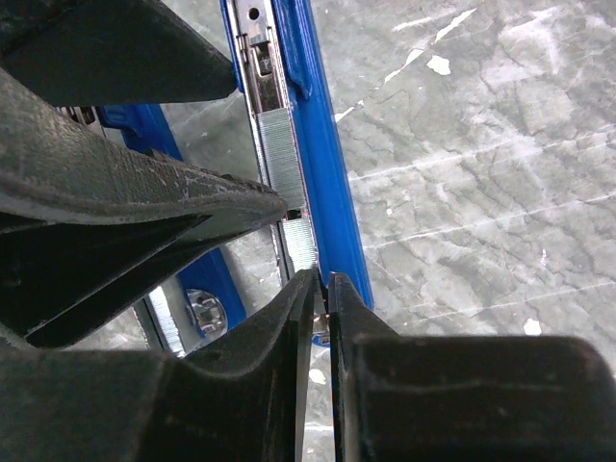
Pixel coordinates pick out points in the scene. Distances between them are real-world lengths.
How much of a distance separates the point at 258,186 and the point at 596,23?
135 millimetres

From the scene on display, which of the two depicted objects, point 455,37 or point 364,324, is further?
point 455,37

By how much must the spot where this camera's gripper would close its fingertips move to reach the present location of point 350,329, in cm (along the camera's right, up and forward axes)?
(0.4, -0.3, -6.1)

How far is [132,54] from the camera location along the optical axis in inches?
5.02

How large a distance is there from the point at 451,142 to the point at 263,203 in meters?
0.083

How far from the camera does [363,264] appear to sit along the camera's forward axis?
0.173 meters

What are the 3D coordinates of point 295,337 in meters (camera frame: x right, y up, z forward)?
(-0.003, -0.024, 0.095)

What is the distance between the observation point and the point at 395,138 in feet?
0.544

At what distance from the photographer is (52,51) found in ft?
0.388

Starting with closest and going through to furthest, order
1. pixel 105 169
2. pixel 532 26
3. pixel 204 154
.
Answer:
pixel 105 169, pixel 532 26, pixel 204 154

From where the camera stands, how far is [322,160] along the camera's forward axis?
0.539 feet

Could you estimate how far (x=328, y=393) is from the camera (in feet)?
0.626

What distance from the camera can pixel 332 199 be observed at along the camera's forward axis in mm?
165

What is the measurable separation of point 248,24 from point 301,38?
20 millimetres

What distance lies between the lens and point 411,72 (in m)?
0.161

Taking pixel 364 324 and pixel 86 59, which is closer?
pixel 364 324

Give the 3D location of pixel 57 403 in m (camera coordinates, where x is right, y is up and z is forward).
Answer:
(-0.019, -0.013, 0.032)

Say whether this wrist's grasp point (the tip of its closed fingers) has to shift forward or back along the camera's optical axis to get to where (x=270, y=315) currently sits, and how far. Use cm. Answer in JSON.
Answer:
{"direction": "back", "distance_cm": 4.8}

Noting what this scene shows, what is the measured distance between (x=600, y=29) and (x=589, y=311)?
107 millimetres

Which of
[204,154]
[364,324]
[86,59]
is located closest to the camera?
[364,324]

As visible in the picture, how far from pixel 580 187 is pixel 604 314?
0.170 ft

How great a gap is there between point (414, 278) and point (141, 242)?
0.111 meters

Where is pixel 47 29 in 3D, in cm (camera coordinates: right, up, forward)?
(-6.7, 5.2, 11.2)

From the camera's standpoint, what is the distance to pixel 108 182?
0.231 ft

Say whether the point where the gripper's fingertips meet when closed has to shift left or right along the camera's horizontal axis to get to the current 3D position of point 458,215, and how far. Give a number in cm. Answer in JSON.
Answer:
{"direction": "right", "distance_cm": 5.6}

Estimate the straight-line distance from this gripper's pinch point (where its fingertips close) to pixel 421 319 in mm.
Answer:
54

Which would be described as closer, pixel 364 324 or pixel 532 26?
pixel 364 324
